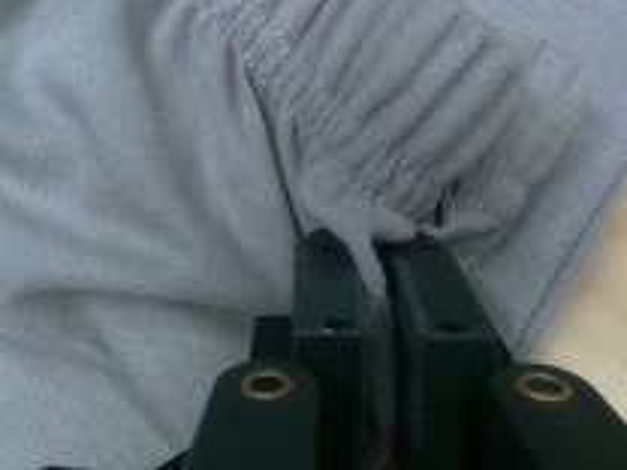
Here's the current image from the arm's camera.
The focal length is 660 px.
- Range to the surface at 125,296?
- 10 centimetres.
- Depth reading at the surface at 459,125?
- 10 centimetres.
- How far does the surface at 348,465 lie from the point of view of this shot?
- 8 centimetres.
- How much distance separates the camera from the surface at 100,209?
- 10 centimetres.
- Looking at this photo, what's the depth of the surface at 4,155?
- 11 centimetres.
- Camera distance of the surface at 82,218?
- 10 centimetres.
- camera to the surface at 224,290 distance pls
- 10 centimetres.
